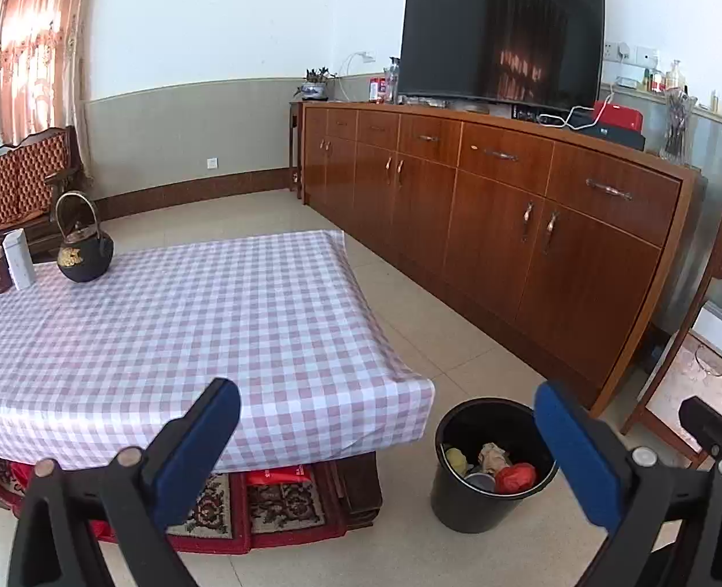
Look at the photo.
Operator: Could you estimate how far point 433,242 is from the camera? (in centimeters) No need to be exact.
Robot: 139 centimeters.
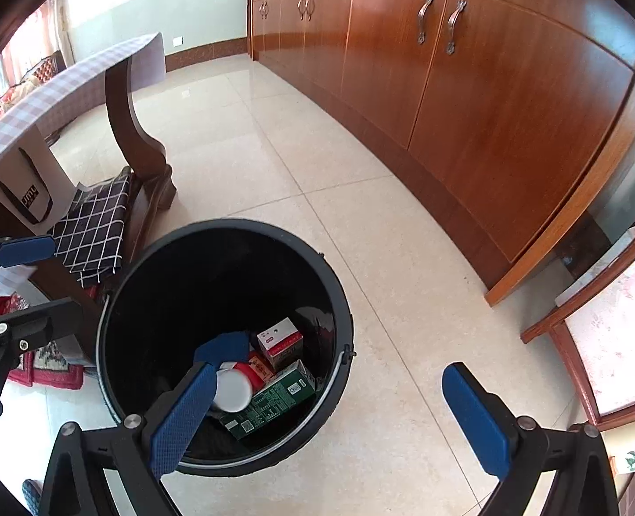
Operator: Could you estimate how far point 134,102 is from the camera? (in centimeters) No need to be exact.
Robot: 133 centimeters.
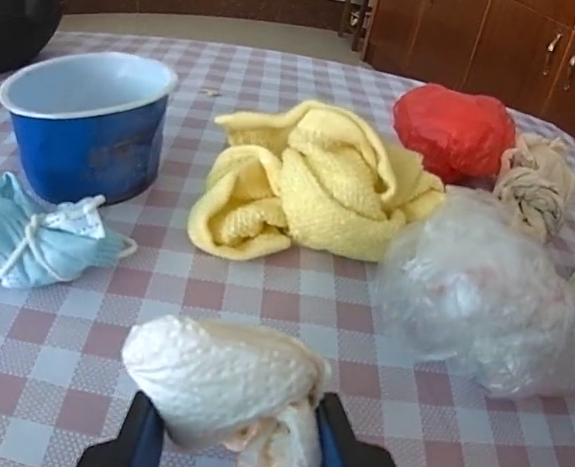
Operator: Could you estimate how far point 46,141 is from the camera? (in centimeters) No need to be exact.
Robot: 18 centimeters.
